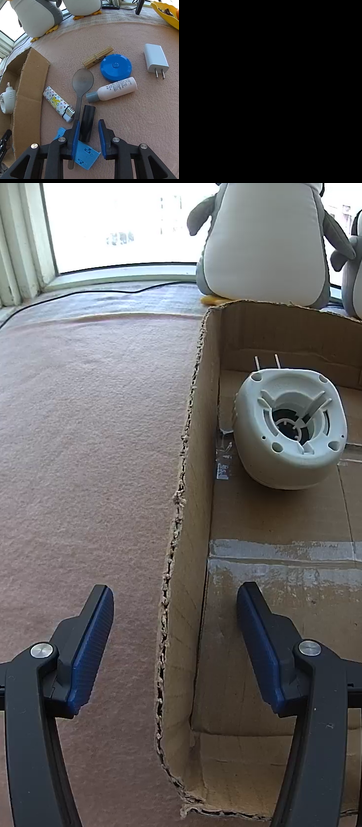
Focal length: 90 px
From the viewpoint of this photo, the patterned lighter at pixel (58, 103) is 144 mm away.
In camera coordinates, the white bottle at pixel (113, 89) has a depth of 116 mm.
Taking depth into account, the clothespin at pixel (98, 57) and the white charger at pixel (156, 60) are 95 mm apart.
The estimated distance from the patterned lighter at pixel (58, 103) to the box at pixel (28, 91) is 58 mm.
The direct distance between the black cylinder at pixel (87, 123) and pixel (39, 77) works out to 126 mm.
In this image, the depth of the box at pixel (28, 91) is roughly 133 mm.
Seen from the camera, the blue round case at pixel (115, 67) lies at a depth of 131 mm.
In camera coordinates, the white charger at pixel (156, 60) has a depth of 106 mm.
